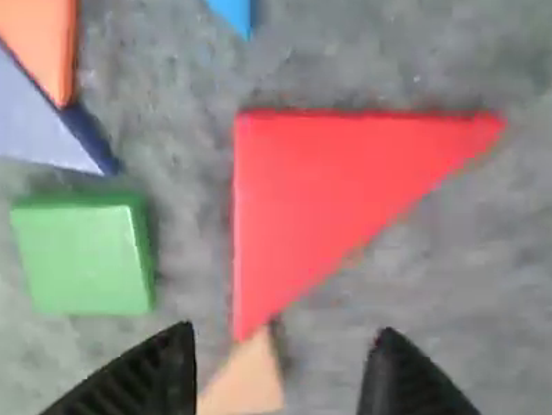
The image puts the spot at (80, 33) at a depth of 16 centimetres.
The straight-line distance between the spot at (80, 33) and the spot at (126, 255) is 6 centimetres.
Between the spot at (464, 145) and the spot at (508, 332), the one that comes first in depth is the spot at (464, 145).
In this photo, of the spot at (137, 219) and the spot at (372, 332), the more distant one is the spot at (372, 332).
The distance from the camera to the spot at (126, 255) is 17 centimetres.
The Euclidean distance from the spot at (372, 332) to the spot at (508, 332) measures 4 centimetres.
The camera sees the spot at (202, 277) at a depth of 18 centimetres.
